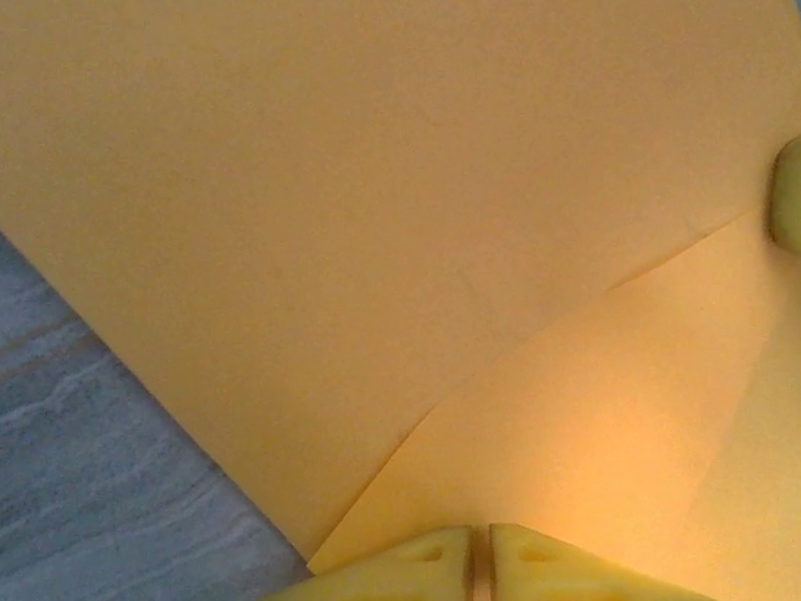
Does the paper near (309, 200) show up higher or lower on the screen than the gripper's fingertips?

The paper near (309, 200) is higher in the 2D image.

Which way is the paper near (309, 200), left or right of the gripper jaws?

Easy: left.

